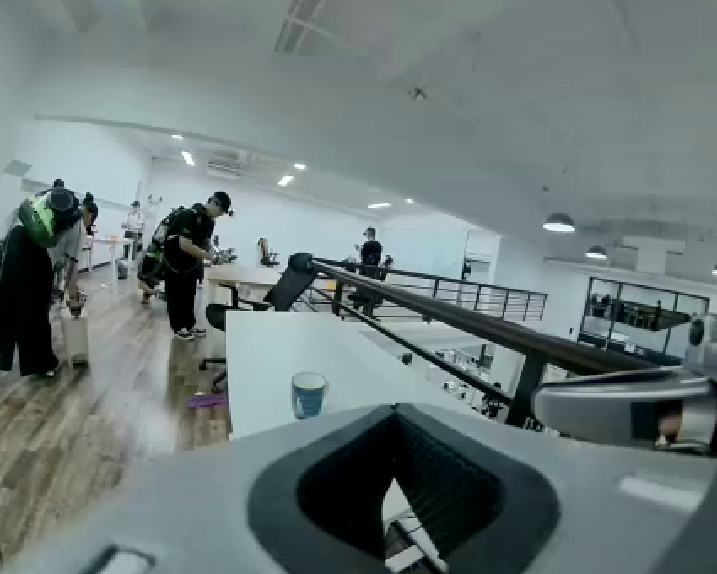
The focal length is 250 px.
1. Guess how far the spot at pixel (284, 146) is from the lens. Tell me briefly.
Roughly 2.77m.
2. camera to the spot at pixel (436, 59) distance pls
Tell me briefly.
Depth: 2.15m.
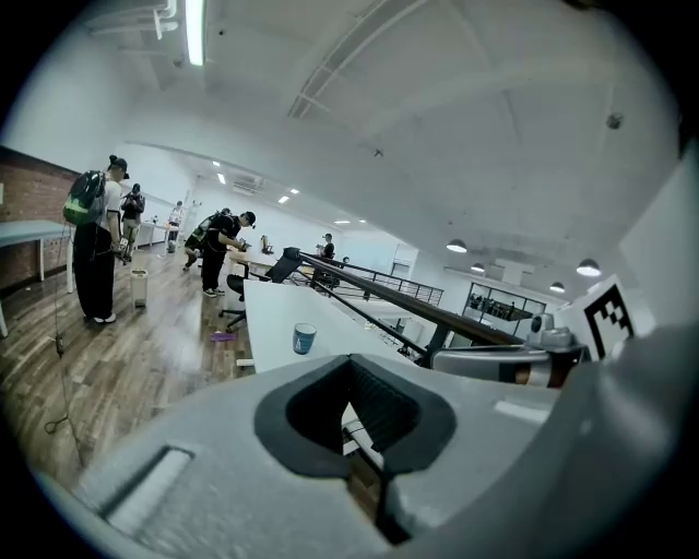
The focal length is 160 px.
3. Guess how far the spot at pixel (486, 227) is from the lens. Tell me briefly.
Roughly 3.76m.
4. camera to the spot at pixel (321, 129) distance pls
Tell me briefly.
Depth: 2.49m.
